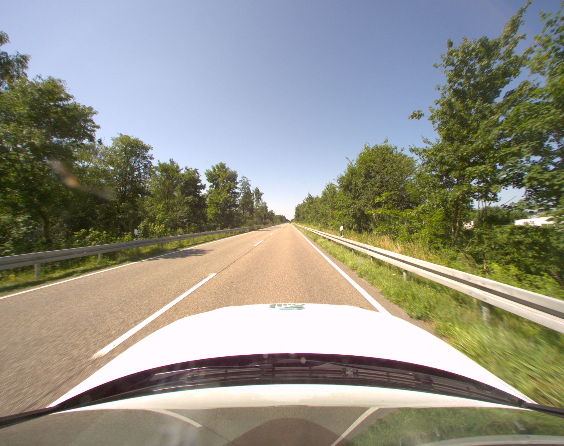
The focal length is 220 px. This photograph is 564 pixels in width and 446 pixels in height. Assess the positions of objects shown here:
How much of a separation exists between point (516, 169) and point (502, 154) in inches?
64.8

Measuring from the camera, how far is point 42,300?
4449 mm

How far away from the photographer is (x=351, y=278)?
5769 mm

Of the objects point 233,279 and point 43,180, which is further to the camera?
point 43,180

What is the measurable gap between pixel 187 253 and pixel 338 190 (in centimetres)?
2152

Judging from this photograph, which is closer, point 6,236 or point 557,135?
point 557,135

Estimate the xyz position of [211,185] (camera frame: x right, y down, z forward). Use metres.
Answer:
(-15.94, -8.25, 49.05)

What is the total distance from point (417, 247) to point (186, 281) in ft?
29.4

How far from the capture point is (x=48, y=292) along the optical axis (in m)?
5.06

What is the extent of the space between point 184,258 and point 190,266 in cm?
185

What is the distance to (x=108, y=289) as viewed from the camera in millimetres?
5189

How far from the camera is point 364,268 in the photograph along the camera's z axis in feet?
20.3

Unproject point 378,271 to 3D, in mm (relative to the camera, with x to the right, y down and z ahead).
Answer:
(2373, 1180, 5319)

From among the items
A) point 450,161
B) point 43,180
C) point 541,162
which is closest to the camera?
point 541,162

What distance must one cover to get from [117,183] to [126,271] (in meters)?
36.4

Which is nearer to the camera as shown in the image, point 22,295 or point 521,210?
point 22,295

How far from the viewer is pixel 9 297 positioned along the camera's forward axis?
4.70m

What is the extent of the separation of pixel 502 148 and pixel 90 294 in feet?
38.0

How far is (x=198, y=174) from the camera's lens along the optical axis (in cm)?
3185

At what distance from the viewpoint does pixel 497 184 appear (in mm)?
7136

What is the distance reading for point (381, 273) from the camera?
208 inches

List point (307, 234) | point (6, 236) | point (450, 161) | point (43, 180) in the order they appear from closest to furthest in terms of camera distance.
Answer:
point (450, 161) → point (43, 180) → point (6, 236) → point (307, 234)

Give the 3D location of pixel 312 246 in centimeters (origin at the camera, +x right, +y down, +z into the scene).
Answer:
(188, 144, 1356)
